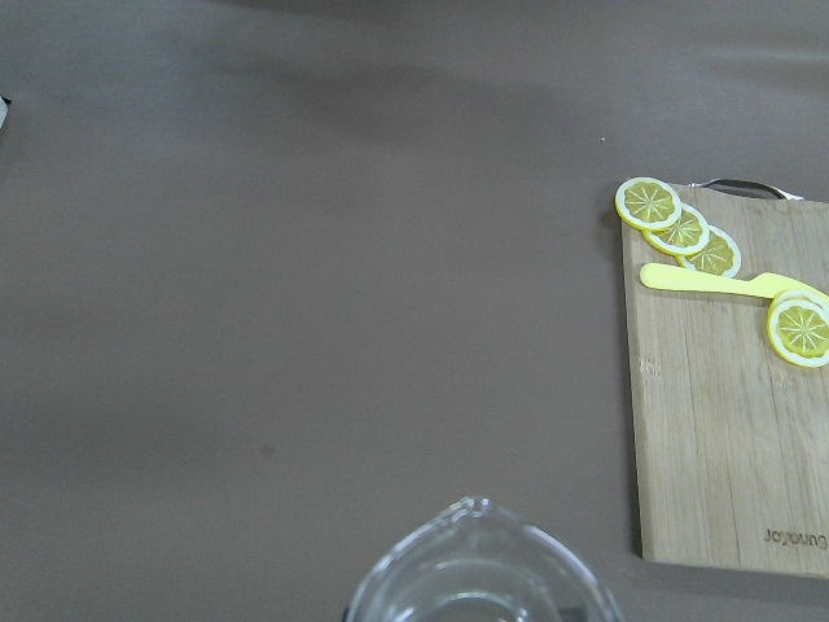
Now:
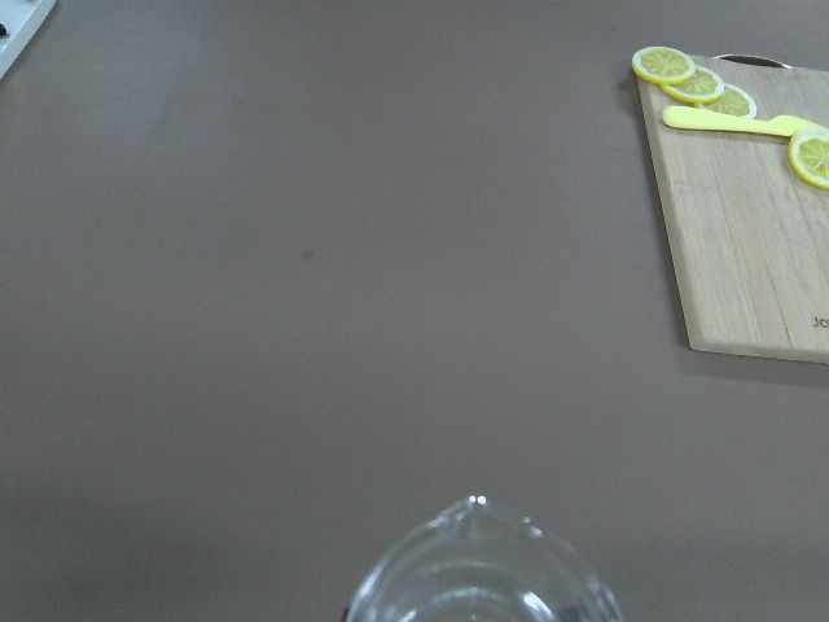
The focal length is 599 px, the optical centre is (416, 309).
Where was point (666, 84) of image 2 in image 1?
[649, 232]
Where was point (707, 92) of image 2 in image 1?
[691, 243]
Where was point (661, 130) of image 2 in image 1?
[638, 289]
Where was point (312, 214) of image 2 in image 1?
[274, 401]
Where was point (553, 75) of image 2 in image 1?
[532, 207]
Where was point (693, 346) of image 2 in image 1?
[645, 559]
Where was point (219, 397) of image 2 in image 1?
out of view
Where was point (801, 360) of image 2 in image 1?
[749, 573]
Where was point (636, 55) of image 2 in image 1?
[621, 189]
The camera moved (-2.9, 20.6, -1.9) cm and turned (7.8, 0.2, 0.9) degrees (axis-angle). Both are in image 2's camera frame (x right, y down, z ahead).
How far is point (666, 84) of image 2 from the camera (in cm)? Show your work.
Match in image 1: (649, 232)
Lens distortion: small
Corrected for the turn = (649, 232) rotated by (-7.8, -0.2, -0.9) degrees = (644, 310)
Shift in y = 310 - 84 = 226 px
Pixels from centre = 310 - 309 = 1 px
Depth = (focal length * move down - pixels from centre * move ahead) / shift = (599 * 20.6 - 1 * (-1.9)) / 226 = (12339.4 - (-1.9)) / 226 = 12341.3 / 226 = 54.6 cm
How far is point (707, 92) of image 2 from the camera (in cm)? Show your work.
Match in image 1: (691, 243)
Lens distortion: small
Corrected for the turn = (691, 243) rotated by (-7.8, -0.2, -0.9) degrees = (686, 321)
Shift in y = 321 - 92 = 229 px
Pixels from centre = 321 - 309 = 12 px
Depth = (focal length * move down - pixels from centre * move ahead) / shift = (599 * 20.6 - 12 * (-1.9)) / 229 = (12339.4 - (-22.8)) / 229 = 12362.2 / 229 = 54.0 cm
